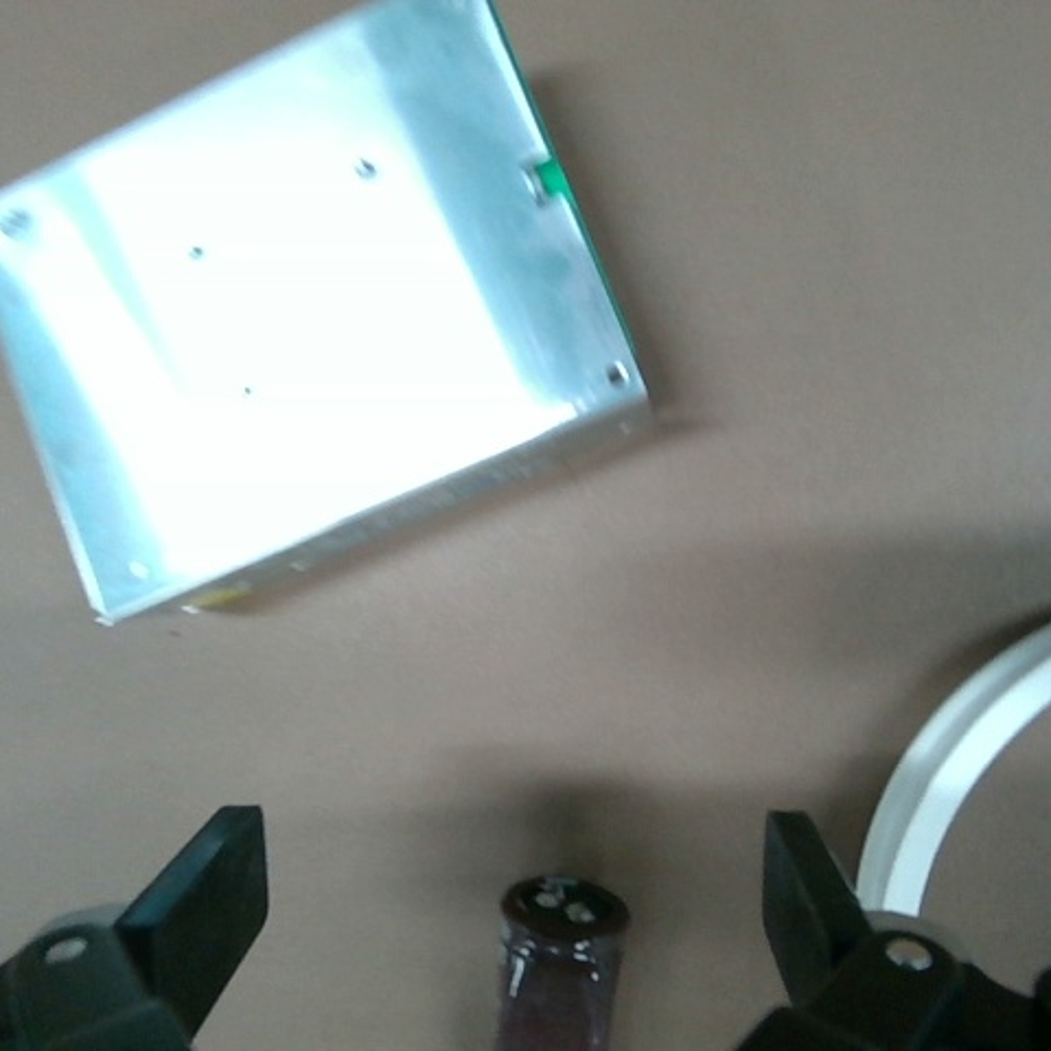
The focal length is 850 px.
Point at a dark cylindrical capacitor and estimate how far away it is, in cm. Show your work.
Location: (563, 975)
Endpoints: (502, 962), (618, 966)
Apparent size = sqrt((618 - 502)^2 + (966 - 962)^2) = 116 px
True size: about 2.6 cm
Distance from the camera = focal length * true size / apparent size = 850 * 2.6 / 116 = 19.1 cm
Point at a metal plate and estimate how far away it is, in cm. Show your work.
Location: (298, 329)
Endpoints: (26, 416), (570, 191)
Apparent size = sqrt((570 - 26)^2 + (416 - 191)^2) = 589 px
True size: about 13.0 cm
Distance from the camera = focal length * true size / apparent size = 850 * 13.0 / 589 = 18.8 cm
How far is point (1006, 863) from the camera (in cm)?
19.5
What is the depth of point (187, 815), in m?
0.225
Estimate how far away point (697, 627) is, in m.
0.206
